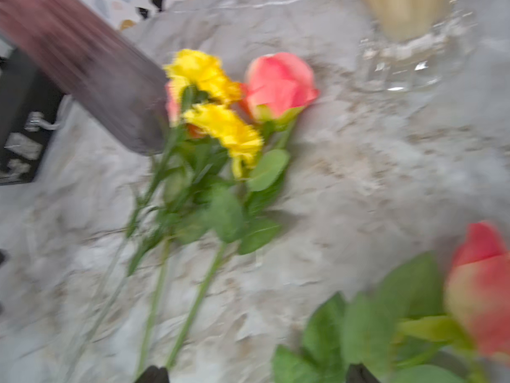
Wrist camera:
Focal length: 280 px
**Question:** Tell me how far into the scene the thick green stem at (x=219, y=255) sits, measured from the camera.
**Answer:** The depth is 274 mm.

**Question:** Sideways adjustment for the thick green stem at (x=219, y=255)?
**Answer:** For the thick green stem at (x=219, y=255): 38 mm left.

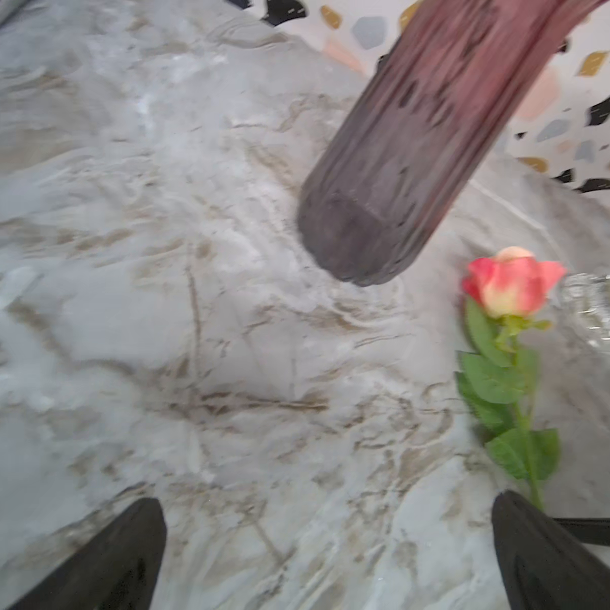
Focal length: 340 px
**Question:** Tell me how far into the scene the pink rose sits, measured from the camera.
**Answer:** The depth is 277 mm.

**Question:** Sideways adjustment for the pink rose?
**Answer:** For the pink rose: 149 mm right.

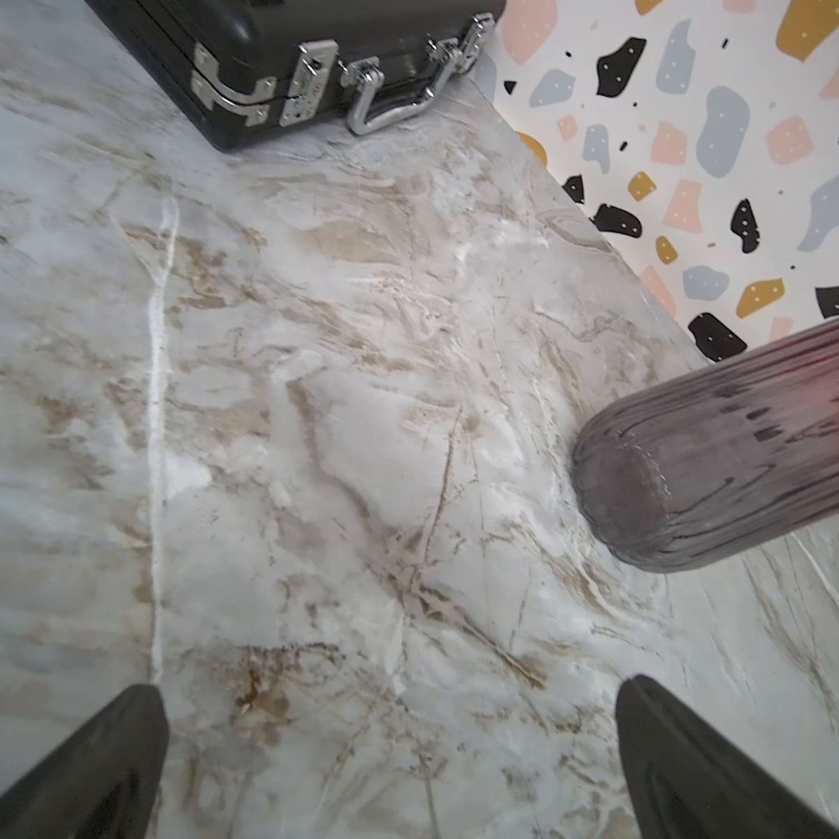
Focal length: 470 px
**Question:** Tell me how far into the scene the black case at (x=250, y=62) sits, measured from the camera.
**Answer:** The depth is 218 mm.

**Question:** Sideways adjustment for the black case at (x=250, y=62)?
**Answer:** For the black case at (x=250, y=62): 64 mm left.

